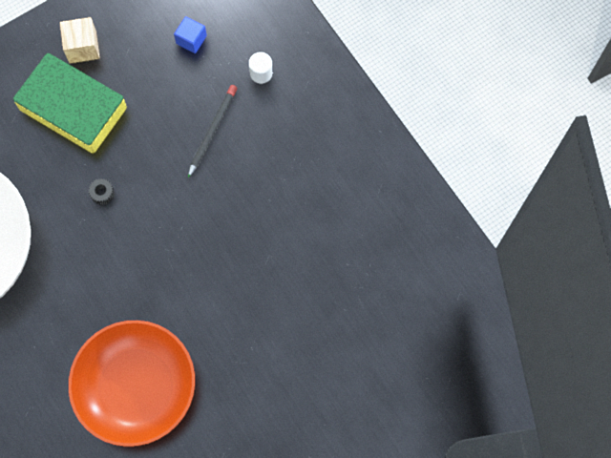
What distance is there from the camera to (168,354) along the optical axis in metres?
1.242

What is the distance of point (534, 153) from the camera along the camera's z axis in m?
2.191

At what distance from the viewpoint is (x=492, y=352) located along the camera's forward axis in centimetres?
125.6

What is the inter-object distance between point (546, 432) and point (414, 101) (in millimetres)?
1246

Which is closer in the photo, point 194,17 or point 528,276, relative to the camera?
point 528,276

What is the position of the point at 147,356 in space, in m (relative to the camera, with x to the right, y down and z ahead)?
(-0.180, 0.145, 1.250)

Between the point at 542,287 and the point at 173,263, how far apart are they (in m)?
0.473

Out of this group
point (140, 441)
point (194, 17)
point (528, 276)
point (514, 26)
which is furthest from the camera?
point (514, 26)

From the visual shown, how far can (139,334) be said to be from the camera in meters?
1.243

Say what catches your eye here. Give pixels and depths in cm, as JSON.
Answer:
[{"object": "gear", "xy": [104, 197], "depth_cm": 129.5}, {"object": "bowl", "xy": [131, 383], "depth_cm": 124.1}]

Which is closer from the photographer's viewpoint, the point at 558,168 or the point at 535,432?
the point at 558,168

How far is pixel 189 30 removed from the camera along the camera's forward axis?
1344 millimetres

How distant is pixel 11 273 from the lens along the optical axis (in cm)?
125.9

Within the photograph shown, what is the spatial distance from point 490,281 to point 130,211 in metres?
0.432

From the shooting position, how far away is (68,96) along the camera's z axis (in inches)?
51.73

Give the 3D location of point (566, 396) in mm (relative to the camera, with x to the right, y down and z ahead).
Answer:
(230, 148, 968)

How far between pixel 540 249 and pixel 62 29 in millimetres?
671

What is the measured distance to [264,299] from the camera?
1.274 metres
